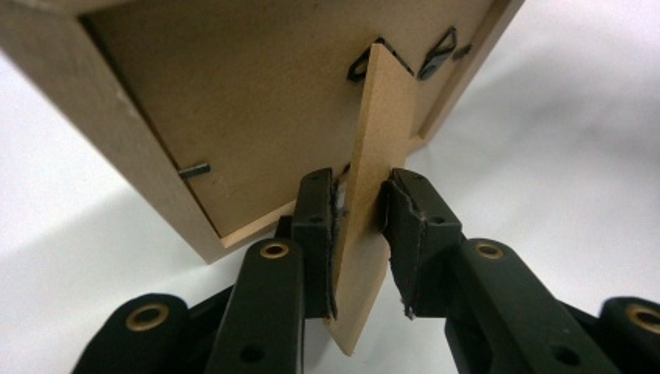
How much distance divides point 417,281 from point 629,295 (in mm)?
128

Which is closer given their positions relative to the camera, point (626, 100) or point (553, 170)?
point (553, 170)

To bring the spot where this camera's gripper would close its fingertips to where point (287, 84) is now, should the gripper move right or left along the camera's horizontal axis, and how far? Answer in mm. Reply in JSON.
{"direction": "left", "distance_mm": 21}

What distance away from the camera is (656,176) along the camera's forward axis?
173 millimetres

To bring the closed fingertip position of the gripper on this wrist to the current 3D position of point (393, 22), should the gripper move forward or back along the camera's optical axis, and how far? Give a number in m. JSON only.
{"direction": "back", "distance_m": 0.020}

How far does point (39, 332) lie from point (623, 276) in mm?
233

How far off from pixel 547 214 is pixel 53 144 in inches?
9.61

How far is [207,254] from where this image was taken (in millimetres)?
132

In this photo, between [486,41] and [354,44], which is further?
[486,41]

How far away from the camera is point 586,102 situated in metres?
0.200

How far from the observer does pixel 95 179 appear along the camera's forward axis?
0.159 meters

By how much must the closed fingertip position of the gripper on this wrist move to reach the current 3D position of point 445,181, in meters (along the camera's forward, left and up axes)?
(0.052, -0.047, 0.010)

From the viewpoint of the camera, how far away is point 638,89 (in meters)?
0.209

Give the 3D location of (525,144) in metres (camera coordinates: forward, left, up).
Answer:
(0.181, -0.105, 0.023)

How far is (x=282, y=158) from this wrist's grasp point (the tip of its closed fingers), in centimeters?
3.1

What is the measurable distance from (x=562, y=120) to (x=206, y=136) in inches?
7.73

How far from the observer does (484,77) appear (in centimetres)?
20.8

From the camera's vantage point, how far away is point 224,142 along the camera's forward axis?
9.3 centimetres

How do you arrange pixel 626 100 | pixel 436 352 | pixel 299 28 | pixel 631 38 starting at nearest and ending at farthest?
pixel 299 28
pixel 436 352
pixel 626 100
pixel 631 38

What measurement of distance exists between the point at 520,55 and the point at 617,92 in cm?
6.0

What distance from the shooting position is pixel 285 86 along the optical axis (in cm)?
9.0

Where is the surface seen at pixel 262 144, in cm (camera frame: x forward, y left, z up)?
(10.3, 2.1, 1.3)

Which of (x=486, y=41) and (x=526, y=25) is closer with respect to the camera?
(x=486, y=41)

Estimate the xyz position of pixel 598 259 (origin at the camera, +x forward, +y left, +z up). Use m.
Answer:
(0.146, -0.117, -0.031)

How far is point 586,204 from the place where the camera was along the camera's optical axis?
0.162m

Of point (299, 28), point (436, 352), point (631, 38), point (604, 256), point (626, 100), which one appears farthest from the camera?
point (631, 38)

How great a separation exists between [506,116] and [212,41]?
0.576ft
